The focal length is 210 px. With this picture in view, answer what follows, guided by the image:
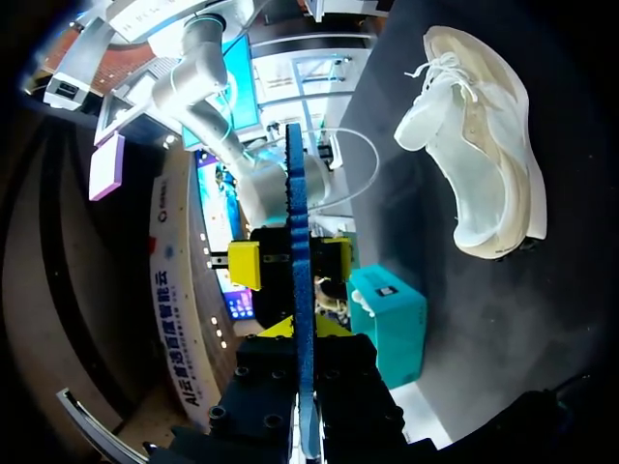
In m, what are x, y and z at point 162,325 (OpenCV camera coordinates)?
(-3.812, 2.318, 3.978)

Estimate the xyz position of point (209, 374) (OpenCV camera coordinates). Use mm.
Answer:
(-2606, 3652, 4048)

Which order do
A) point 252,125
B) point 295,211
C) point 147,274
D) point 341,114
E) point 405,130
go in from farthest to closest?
point 147,274
point 341,114
point 252,125
point 405,130
point 295,211

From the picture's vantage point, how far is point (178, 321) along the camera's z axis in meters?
4.141

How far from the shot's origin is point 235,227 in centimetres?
623.4

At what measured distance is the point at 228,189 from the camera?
6.045 meters

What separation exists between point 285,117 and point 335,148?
1.923 meters

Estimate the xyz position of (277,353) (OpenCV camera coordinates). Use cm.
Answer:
(-1.2, 4.6, 7.0)

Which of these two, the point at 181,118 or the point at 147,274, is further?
the point at 147,274

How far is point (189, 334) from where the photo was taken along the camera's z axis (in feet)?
13.583

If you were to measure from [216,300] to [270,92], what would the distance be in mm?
5842

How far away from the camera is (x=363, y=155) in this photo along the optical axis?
687 mm

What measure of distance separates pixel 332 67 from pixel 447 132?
3.342 m

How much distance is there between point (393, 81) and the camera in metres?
0.333

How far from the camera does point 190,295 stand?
14.240 ft

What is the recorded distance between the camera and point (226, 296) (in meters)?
6.273

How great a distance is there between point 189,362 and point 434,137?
6.081 m

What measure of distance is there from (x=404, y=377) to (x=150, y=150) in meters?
6.370

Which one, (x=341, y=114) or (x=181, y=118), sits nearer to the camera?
(x=181, y=118)

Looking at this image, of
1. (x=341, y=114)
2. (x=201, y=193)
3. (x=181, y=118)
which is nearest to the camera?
(x=181, y=118)

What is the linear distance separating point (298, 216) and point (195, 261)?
5.908 metres

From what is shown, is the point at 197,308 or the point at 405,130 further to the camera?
the point at 197,308

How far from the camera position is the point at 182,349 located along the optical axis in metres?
4.000
